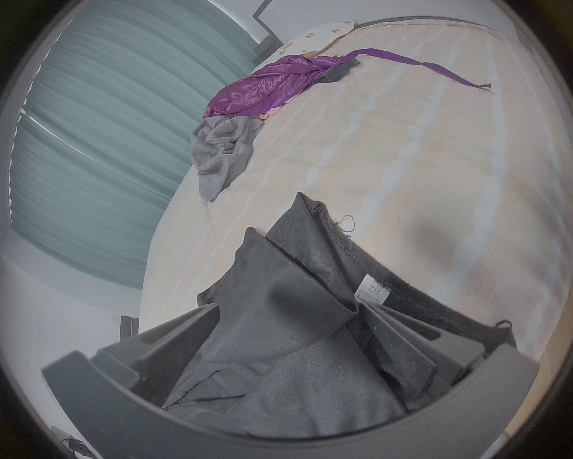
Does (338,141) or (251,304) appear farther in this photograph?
(338,141)

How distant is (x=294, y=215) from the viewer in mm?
143

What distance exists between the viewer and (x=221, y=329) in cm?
14.9

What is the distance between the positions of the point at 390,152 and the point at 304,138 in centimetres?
12.5

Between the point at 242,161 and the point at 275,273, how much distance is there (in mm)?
236

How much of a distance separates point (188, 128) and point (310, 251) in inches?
61.42

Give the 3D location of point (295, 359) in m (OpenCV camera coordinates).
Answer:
(0.007, 0.092, 0.090)

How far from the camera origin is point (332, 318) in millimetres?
89

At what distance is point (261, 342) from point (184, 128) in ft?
5.229

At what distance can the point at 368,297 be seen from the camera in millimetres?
90

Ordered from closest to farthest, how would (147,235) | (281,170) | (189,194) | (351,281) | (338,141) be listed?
(351,281) → (338,141) → (281,170) → (189,194) → (147,235)

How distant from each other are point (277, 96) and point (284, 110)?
5.5 cm

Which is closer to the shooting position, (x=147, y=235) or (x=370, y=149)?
(x=370, y=149)

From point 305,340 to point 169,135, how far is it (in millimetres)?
1631

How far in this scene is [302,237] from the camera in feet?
0.424

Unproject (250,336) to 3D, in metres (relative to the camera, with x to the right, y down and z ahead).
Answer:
(-0.031, 0.094, 0.118)

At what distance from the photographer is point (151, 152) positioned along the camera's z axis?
1003 millimetres

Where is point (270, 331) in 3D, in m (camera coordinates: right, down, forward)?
(-0.012, 0.081, 0.109)

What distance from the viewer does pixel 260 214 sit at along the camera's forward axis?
0.196m

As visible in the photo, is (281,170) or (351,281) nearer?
(351,281)

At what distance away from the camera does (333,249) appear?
0.374ft

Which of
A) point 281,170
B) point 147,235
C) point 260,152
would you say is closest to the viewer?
point 281,170

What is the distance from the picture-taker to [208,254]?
0.823 feet
